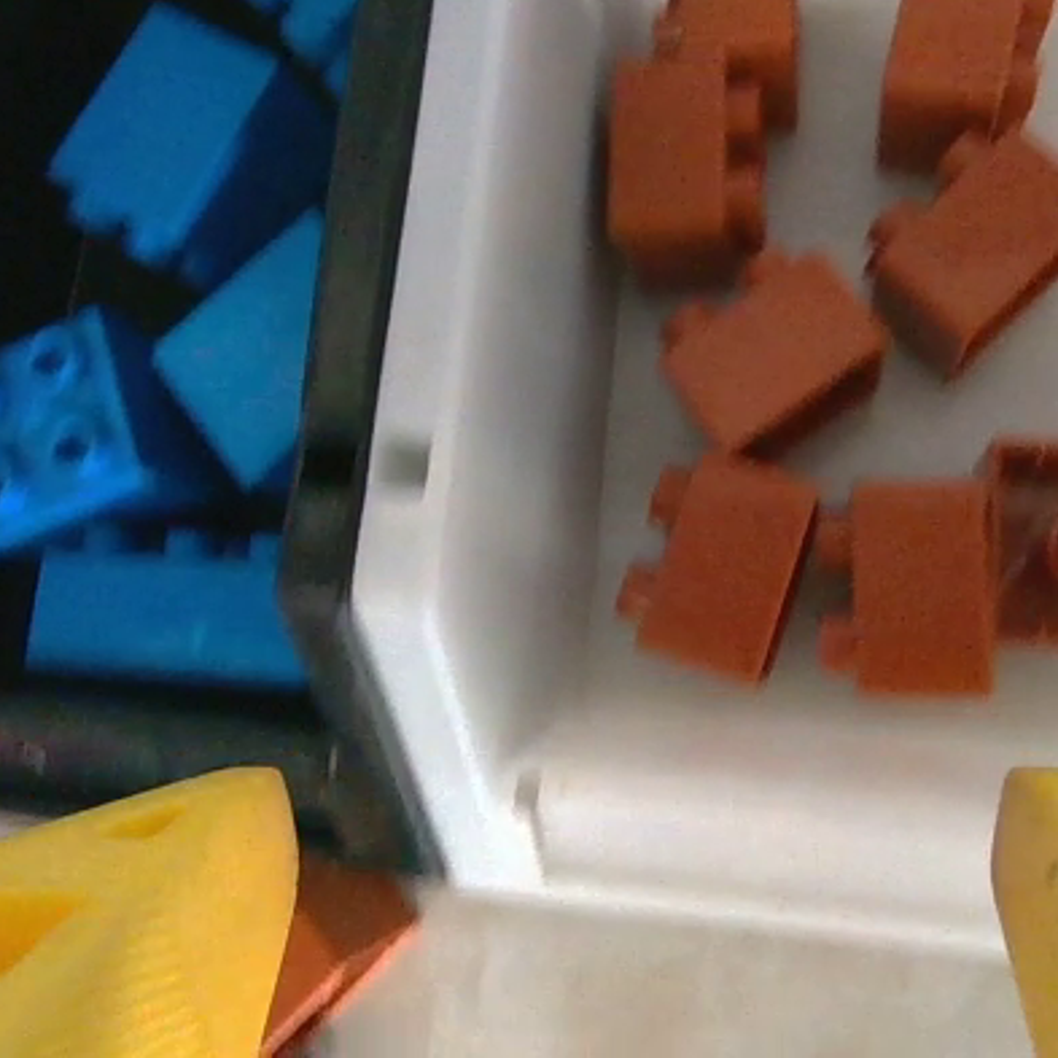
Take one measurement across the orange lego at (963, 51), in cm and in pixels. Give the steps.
True size: about 2.4 cm
Opposite edges: (894, 37), (1036, 66)
Size in the image = sqrt((1036 - 894)^2 + (66 - 37)^2) = 145 px
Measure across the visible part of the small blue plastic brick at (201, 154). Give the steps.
True size: about 4.5 cm
Opposite edges: (135, 256), (267, 54)
Size in the image = sqrt((267 - 135)^2 + (256 - 54)^2) = 241 px
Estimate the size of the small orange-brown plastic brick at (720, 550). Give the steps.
True size: about 3.1 cm
Opposite edges: (685, 659), (750, 463)
Size in the image = sqrt((750 - 685)^2 + (659 - 463)^2) = 206 px
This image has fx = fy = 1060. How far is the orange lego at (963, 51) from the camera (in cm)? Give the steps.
Distance = focal length * true size / size in the image = 1060 * 2.4 / 145 = 17.5 cm
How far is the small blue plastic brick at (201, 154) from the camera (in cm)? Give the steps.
Distance = focal length * true size / size in the image = 1060 * 4.5 / 241 = 19.8 cm
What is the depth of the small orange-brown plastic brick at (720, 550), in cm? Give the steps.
Distance = focal length * true size / size in the image = 1060 * 3.1 / 206 = 16.0 cm
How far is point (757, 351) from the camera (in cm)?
16.5
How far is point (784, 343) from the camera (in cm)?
16.5
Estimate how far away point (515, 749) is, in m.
0.148
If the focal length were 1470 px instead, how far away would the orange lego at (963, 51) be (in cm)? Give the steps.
Distance = focal length * true size / size in the image = 1470 * 2.4 / 145 = 24.3 cm
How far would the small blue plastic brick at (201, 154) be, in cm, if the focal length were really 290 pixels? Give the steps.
Distance = focal length * true size / size in the image = 290 * 4.5 / 241 = 5.4 cm
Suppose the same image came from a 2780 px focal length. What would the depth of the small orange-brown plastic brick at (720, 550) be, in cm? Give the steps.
Distance = focal length * true size / size in the image = 2780 * 3.1 / 206 = 41.8 cm
